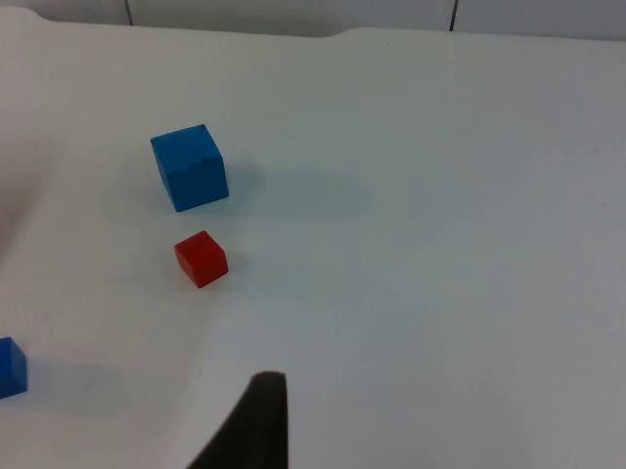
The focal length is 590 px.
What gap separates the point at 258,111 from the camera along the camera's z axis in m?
0.621

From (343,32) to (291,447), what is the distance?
0.515 metres

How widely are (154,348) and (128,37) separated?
1.437 ft

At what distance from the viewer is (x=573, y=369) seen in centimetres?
42.4

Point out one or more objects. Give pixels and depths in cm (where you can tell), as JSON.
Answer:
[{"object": "small blue block", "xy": [11, 366]}, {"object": "red block", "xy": [201, 258], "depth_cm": 46.0}, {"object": "large blue block", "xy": [191, 166], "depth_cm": 49.5}]

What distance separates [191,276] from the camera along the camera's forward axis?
47.4cm

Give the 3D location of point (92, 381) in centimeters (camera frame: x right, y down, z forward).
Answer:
(-15.4, 9.2, 42.2)

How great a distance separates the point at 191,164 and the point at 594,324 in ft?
1.110

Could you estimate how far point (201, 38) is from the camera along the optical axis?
0.713 meters

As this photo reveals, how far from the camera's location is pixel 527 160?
22.41 inches

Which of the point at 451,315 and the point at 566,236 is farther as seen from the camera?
the point at 566,236

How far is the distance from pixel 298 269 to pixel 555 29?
46.3 centimetres

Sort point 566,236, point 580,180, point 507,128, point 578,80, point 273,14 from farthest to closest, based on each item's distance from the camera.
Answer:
point 273,14
point 578,80
point 507,128
point 580,180
point 566,236

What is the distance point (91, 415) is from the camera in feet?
1.331

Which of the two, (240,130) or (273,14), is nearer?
(240,130)

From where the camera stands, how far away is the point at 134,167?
0.567 meters

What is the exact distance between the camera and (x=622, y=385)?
41.6 centimetres

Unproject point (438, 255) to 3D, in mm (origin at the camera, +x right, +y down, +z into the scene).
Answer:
(105, 3, 494)
